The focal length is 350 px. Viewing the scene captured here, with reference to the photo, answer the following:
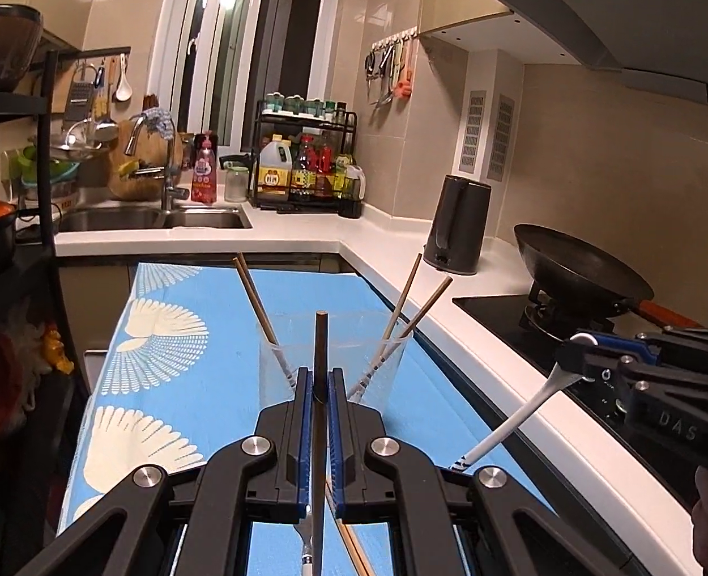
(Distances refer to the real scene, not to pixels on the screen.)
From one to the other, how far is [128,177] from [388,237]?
3.096 ft

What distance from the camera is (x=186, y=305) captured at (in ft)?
1.965

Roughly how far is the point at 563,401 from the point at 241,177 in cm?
130.0

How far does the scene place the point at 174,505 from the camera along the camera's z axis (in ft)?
0.186

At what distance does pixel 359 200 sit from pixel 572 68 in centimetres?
93.8

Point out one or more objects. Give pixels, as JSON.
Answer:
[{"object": "chopstick", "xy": [319, 432]}]

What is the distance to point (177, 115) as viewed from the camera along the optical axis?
1224 mm

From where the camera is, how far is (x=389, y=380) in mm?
372

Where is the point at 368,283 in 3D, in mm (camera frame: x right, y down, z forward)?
(35, -12, 847)

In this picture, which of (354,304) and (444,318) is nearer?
(444,318)

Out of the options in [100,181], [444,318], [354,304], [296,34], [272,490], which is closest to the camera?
[272,490]

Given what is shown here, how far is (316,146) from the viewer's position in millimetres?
1327

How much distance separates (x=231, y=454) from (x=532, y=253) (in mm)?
659

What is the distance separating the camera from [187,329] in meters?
0.535

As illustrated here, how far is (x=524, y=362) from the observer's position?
0.527 m

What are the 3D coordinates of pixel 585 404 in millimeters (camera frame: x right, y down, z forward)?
(356, 172, 422)

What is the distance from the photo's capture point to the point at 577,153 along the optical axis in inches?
33.25

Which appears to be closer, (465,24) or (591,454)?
(591,454)
